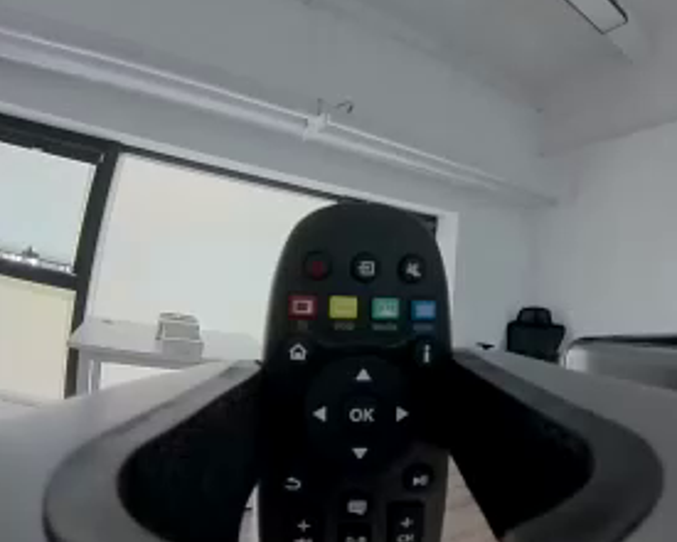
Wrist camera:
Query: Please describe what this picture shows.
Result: A black remote control is held upright between the jaws of a gripper in a white-walled room with large windows.
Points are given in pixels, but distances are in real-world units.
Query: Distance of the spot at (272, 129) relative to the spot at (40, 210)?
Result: about 5.3 feet
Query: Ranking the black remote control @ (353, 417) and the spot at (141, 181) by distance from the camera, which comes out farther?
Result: the spot at (141, 181)
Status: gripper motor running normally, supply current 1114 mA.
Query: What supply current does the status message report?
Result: 1114 mA
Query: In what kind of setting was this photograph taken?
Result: An indoor room with white walls
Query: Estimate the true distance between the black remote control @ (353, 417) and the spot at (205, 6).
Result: about 8.3 feet
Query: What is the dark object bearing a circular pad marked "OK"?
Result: A remote control
